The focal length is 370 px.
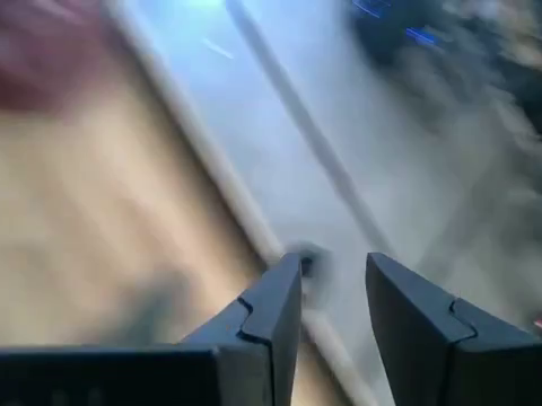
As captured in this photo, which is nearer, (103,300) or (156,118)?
(103,300)

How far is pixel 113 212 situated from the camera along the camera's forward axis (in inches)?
13.91

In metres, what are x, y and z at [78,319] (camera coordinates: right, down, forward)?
(-0.153, 0.094, 0.306)

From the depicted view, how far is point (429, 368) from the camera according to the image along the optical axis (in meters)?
0.064

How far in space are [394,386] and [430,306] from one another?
0.026m

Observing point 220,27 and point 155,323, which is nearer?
point 155,323

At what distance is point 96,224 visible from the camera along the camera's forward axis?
342 millimetres

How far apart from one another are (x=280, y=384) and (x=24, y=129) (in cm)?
36.2

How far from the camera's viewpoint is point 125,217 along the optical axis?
1.175 ft

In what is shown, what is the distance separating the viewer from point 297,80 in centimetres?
67.5

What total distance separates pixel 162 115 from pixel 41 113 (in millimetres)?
114

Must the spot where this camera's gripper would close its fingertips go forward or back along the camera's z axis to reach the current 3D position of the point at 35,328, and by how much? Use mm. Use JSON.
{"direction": "forward", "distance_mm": 182}

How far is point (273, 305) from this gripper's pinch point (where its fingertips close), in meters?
0.041

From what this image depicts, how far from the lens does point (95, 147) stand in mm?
368

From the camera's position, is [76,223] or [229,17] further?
[229,17]

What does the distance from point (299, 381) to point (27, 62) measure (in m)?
0.393

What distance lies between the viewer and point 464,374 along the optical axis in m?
0.053

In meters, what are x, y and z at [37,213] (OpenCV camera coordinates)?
(-0.193, 0.009, 0.320)

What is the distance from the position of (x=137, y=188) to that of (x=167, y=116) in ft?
0.324

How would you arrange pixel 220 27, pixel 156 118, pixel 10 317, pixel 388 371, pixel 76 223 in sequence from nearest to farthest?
pixel 388 371 < pixel 10 317 < pixel 76 223 < pixel 156 118 < pixel 220 27

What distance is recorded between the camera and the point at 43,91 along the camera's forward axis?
0.319 metres

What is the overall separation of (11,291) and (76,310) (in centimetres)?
4.6

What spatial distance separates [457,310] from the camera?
67 mm

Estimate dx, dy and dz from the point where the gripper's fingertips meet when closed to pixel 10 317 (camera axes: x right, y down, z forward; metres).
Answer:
(-0.211, 0.066, 0.178)

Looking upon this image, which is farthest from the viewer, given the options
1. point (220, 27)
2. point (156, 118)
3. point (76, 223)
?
point (220, 27)

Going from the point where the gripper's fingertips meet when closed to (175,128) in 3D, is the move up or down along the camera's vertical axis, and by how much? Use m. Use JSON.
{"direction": "up", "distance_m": 0.103}

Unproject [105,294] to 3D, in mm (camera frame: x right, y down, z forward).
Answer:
(-140, 78, 324)
